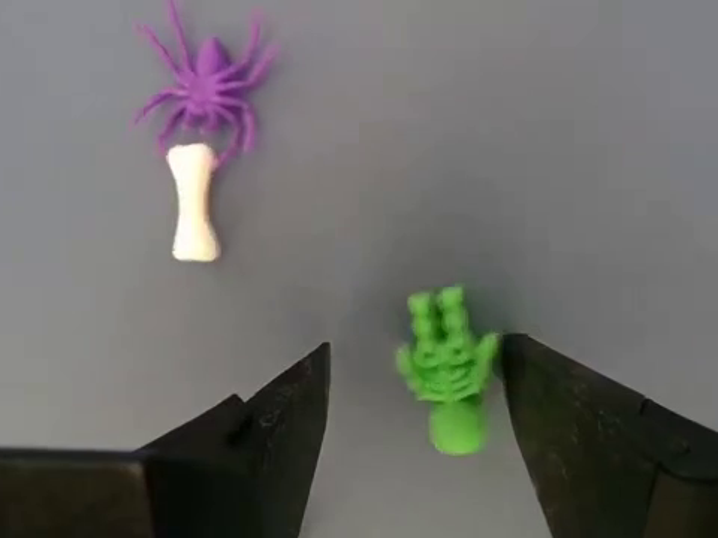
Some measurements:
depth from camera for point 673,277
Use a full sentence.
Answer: The depth of point 673,277 is 102 millimeters.
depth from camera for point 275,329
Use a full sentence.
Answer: The depth of point 275,329 is 112 millimeters.
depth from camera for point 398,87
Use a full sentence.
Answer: The depth of point 398,87 is 101 millimeters.
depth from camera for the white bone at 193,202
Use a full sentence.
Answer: The depth of the white bone at 193,202 is 104 millimeters.
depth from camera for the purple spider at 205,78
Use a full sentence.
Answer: The depth of the purple spider at 205,78 is 100 millimeters.
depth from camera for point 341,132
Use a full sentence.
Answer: The depth of point 341,132 is 104 millimeters.
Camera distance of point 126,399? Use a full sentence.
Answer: Judging by eye, point 126,399 is 118 millimeters from the camera.
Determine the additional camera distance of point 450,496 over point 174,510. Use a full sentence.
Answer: Along the optical axis, point 450,496 is offset behind point 174,510 by 74 millimeters.
